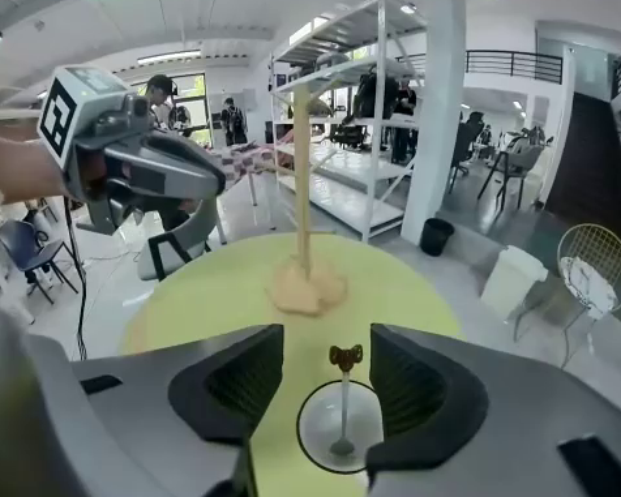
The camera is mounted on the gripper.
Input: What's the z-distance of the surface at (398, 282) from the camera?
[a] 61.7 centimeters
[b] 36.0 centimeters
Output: b
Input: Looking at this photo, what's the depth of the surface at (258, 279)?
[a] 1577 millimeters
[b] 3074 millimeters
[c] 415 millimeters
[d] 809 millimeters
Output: c
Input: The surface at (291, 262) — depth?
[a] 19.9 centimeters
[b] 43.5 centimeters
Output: b
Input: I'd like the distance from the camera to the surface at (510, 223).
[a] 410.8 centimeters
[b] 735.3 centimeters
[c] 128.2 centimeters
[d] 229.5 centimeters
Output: c
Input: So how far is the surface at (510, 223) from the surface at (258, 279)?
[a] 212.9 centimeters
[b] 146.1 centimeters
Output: a
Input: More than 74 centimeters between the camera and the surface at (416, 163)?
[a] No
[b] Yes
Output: b
